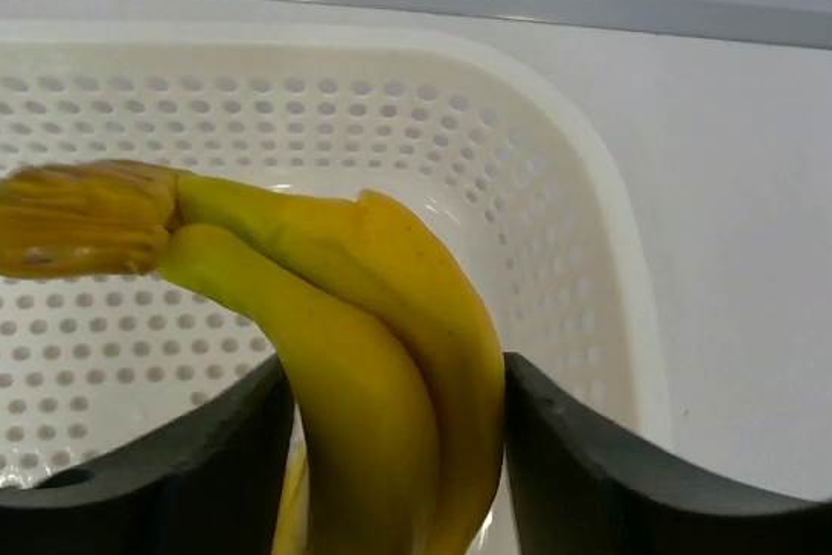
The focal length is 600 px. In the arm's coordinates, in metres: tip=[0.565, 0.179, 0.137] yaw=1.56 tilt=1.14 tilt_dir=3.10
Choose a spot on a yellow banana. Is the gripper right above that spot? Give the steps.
Yellow banana: pixel (366, 359)
Spot straight below the gripper: (396, 368)
Offset right in the picture ≈ -0.008 m
Offset up in the picture ≈ -0.004 m
Picture right, in the arm's axes = (cos(yaw), sin(yaw)) = (cos(1.56), sin(1.56)) = (0.011, 1.000)
Picture up, in the arm's axes = (-sin(yaw), cos(yaw)) = (-1.000, 0.011)
Move = offset right · picture right + offset up · picture up = -0.008 · (0.011, 1.000) + (-0.004) · (-1.000, 0.011) = (0.004, -0.008) m
New position = tip + move = (0.565, 0.179) + (0.004, -0.008) = (0.569, 0.171) m
Length of the move = √(0.004² + (-0.008)²) = 0.009 m
Lined up (within 0.02 m)? 0.009 < 0.02, so yes
